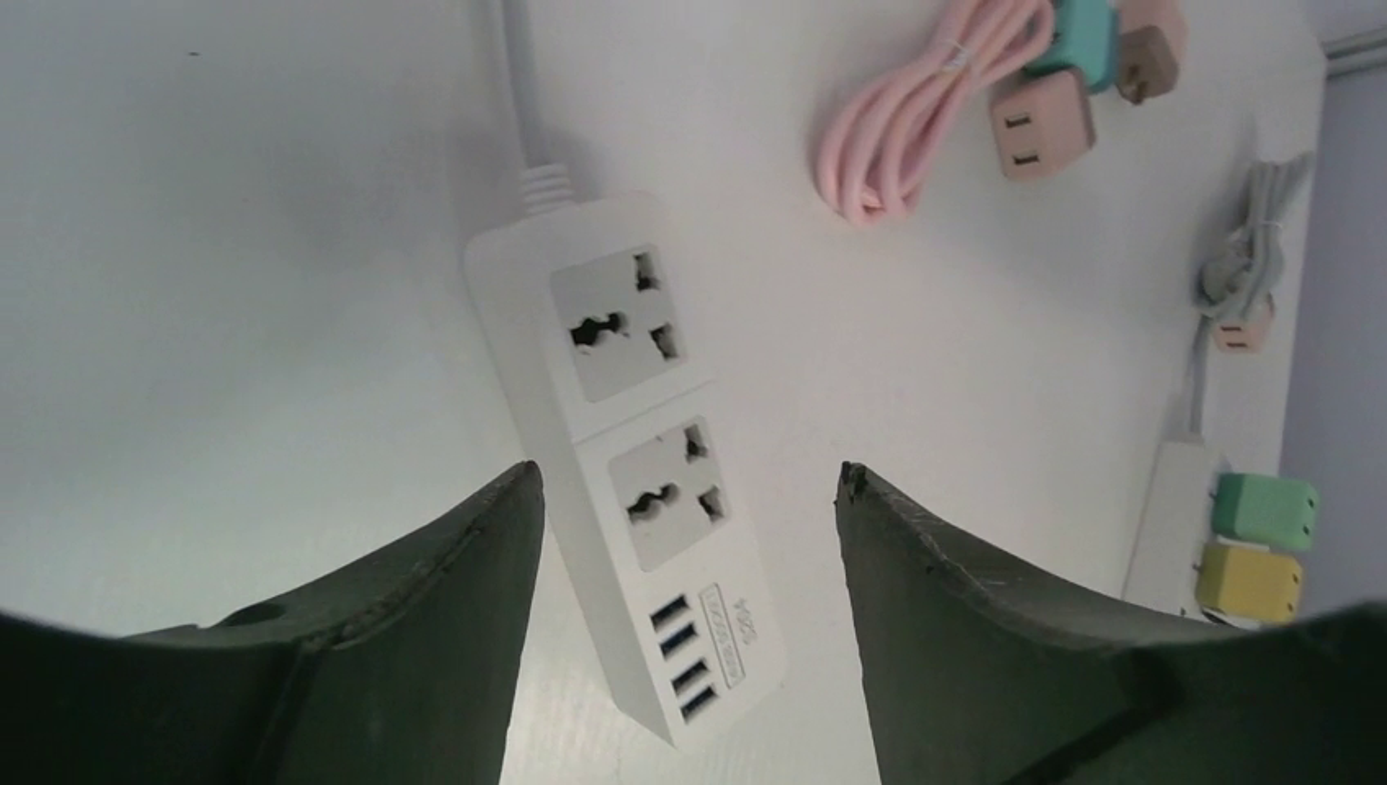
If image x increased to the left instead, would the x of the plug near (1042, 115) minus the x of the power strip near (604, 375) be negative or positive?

negative

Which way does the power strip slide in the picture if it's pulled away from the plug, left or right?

left

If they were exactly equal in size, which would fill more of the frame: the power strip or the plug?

the power strip

